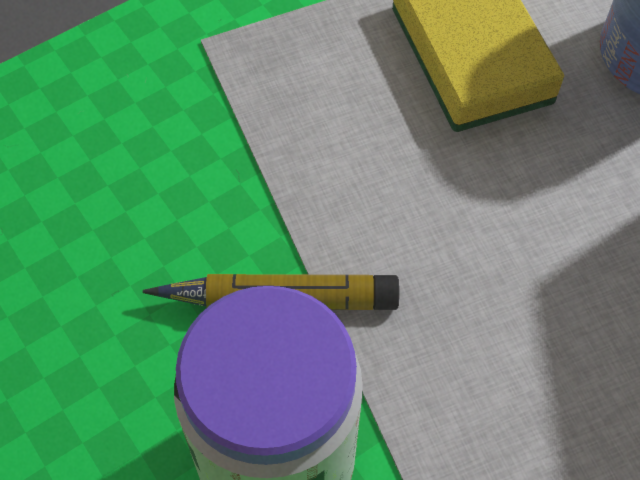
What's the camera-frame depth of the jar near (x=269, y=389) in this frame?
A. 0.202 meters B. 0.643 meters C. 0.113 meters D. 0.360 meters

D. 0.360 meters

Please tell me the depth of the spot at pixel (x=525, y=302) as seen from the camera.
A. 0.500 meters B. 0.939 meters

A. 0.500 meters

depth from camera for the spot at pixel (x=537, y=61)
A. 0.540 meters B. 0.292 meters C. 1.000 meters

A. 0.540 meters

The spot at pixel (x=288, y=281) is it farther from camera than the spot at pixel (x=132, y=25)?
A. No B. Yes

A. No

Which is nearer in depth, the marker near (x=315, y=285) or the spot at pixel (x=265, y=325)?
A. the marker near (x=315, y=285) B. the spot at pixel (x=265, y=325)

B. the spot at pixel (x=265, y=325)

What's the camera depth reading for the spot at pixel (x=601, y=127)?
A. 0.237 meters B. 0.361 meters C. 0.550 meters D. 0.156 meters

C. 0.550 meters

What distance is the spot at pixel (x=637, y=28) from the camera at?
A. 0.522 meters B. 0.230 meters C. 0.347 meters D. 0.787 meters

A. 0.522 meters

